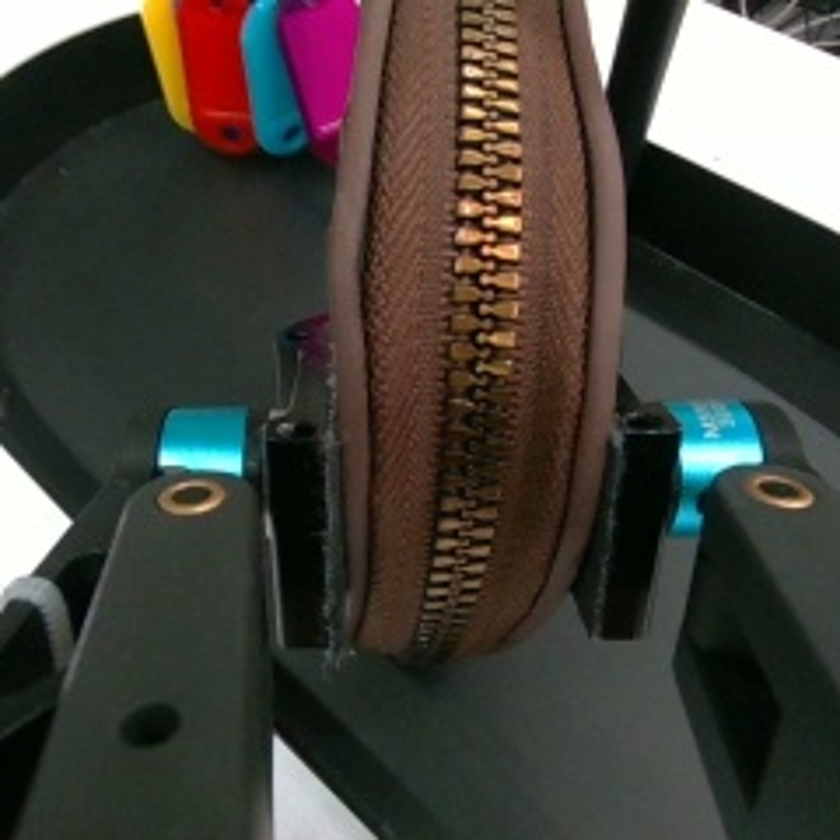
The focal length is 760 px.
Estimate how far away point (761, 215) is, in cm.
17.8
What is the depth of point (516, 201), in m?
0.077
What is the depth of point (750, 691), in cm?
7.5
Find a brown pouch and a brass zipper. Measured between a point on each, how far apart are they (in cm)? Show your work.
Brown pouch: pixel (477, 236), depth ≈ 7.7 cm
Brass zipper: pixel (488, 166), depth ≈ 7.7 cm
Difference in the image plane ≈ 0.7 cm
Depth difference = 7.7 - 7.7 = 0.0 cm
Distance = √(difference in the image plane² + depth difference²) = √(0.7² + 0.0²) = 0.7 cm
